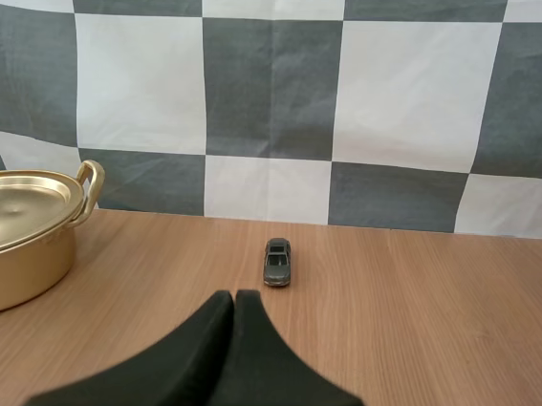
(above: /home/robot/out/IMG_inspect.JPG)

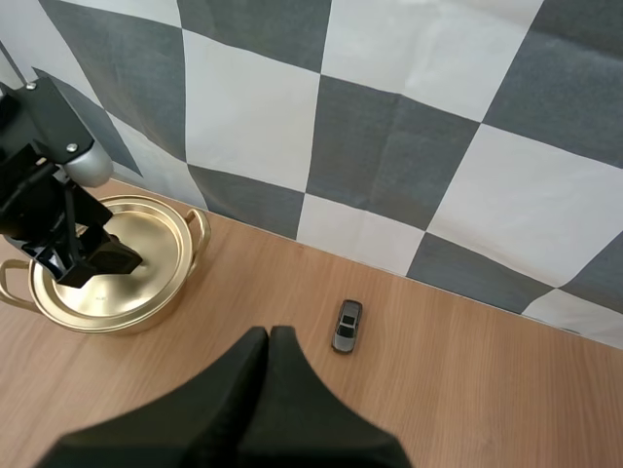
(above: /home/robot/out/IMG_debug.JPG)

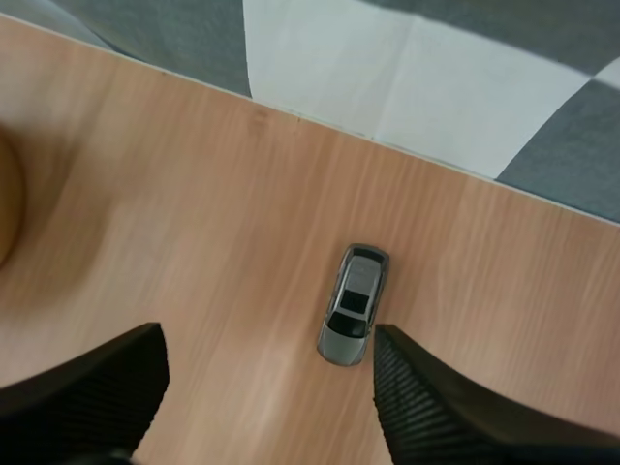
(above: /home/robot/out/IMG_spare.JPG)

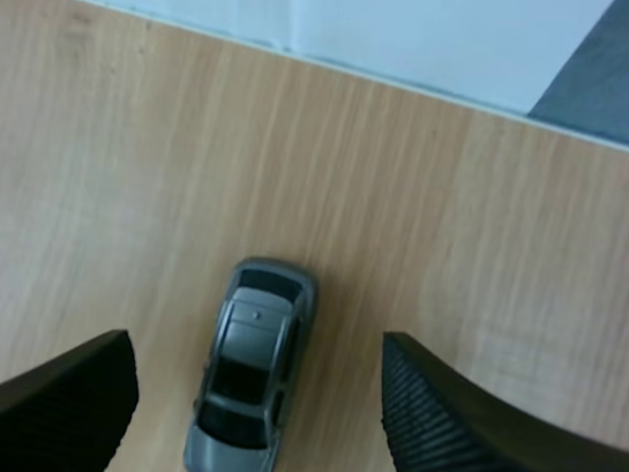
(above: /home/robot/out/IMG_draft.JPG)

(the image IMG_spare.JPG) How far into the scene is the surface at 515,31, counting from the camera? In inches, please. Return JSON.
{"result_in": 5.6}
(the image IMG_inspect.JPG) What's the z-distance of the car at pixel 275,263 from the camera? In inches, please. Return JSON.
{"result_in": 14.3}
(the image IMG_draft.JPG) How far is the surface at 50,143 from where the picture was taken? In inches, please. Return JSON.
{"result_in": 5.7}
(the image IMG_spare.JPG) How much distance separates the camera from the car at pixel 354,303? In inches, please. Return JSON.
{"result_in": 7.8}
